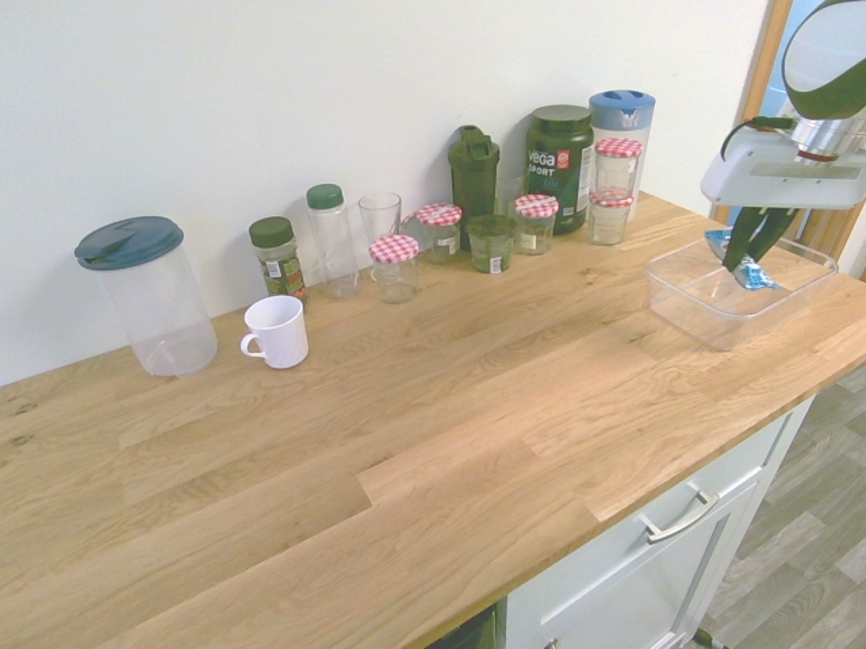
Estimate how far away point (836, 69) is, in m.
0.42
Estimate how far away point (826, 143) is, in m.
0.55
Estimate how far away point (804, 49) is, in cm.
44.3
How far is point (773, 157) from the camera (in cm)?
57.4
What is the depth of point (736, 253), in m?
0.68
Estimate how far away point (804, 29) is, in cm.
44.8
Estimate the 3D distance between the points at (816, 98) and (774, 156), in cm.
13.9
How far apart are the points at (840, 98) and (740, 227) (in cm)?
24.5
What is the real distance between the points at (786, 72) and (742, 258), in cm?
26.3
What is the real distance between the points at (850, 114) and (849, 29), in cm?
7.1
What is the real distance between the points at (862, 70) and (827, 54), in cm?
3.1
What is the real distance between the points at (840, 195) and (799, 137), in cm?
11.6
